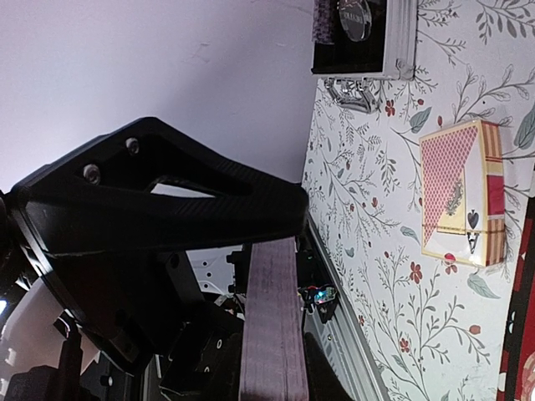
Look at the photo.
Prompt: my fingertips and the small box at (463, 216): how far apart? Roughly is fine. Write numbers in words.
Response: one hundred forty-three millimetres

